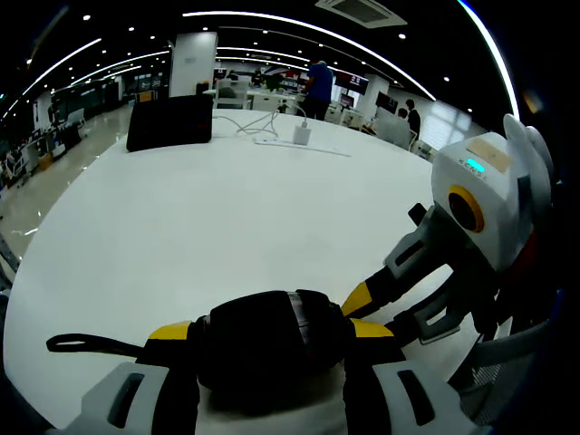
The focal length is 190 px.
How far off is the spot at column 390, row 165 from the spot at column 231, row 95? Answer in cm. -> 266 centimetres
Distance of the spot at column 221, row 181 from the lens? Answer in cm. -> 29 centimetres
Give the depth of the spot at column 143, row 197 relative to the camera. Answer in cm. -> 23 centimetres
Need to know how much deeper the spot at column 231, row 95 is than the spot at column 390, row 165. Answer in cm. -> 170 centimetres
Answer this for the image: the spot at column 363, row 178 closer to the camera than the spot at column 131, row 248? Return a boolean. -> False
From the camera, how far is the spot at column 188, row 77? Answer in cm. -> 373 centimetres
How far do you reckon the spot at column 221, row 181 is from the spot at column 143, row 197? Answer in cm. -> 13 centimetres
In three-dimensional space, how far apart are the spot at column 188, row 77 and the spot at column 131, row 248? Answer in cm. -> 601 centimetres
